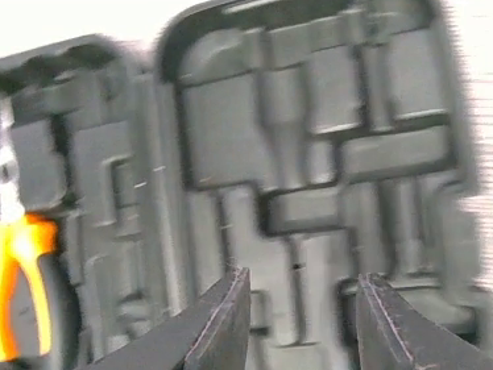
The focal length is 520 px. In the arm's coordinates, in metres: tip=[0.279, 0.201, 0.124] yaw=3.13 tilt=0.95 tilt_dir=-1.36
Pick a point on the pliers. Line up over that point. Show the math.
Pliers: at (16, 241)
Spot straight below the gripper: (372, 265)
Error right in the picture ≈ -0.198 m
Error up in the picture ≈ 0.012 m
Picture right, in the arm's axes = (cos(yaw), sin(yaw)) = (cos(3.13), sin(3.13)) = (-1.000, 0.012)
Picture up, in the arm's axes = (-sin(yaw), cos(yaw)) = (-0.012, -1.000)
Move = error right × picture right + error up × picture up = -0.198 × (-1.000, 0.012) + 0.012 × (-0.012, -1.000) = (0.198, -0.014) m
Target = tip + move = (0.279, 0.201) + (0.198, -0.014) = (0.477, 0.187) m
Length of the move = √(0.198² + (-0.014)²) = 0.198 m
Lined up to begin with (within 0.02 m)? 0.198 ≥ 0.02, so no
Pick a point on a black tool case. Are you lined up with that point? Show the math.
Black tool case: at (291, 145)
Spot straight below the gripper: (372, 265)
Error right in the picture ≈ -0.035 m
Error up in the picture ≈ 0.058 m
Picture right, in the arm's axes = (cos(yaw), sin(yaw)) = (cos(3.13), sin(3.13)) = (-1.000, 0.012)
Picture up, in the arm's axes = (-sin(yaw), cos(yaw)) = (-0.012, -1.000)
Move = error right × picture right + error up × picture up = -0.035 × (-1.000, 0.012) + 0.058 × (-0.012, -1.000) = (0.034, -0.058) m
Target = tip + move = (0.279, 0.201) + (0.034, -0.058) = (0.313, 0.143) m
Length of the move = √(0.034² + (-0.058)²) = 0.067 m
Lined up (within 0.02 m)? 0.067 ≥ 0.02, so no
